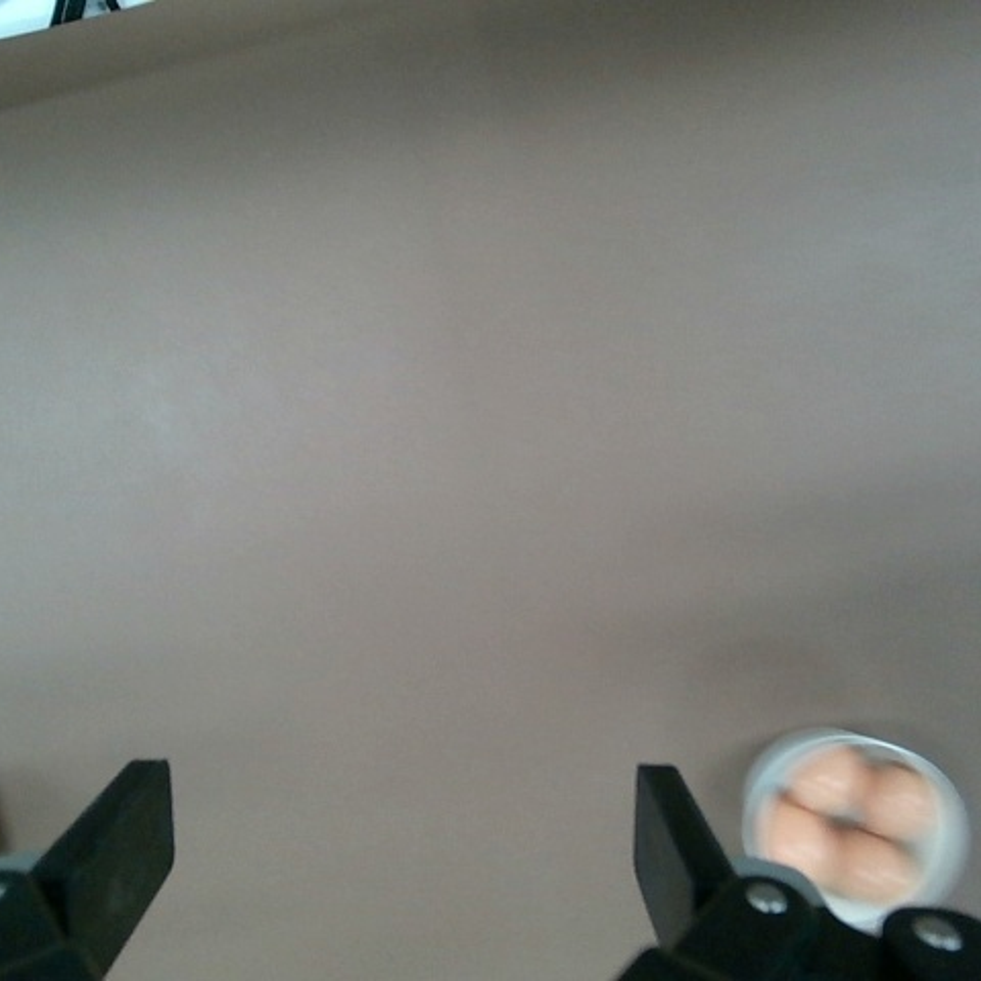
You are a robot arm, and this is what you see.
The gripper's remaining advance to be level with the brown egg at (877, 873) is 26 cm.
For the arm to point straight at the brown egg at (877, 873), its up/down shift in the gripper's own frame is 19 cm down.
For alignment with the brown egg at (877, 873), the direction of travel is right.
